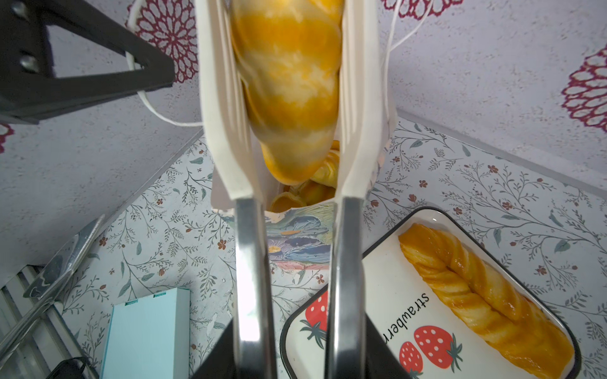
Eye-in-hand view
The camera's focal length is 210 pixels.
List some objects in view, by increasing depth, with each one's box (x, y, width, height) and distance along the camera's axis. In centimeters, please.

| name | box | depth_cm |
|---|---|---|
| light blue box | [101, 288, 89, 91] | 30.9 |
| white strawberry tray | [280, 207, 301, 172] | 31.5 |

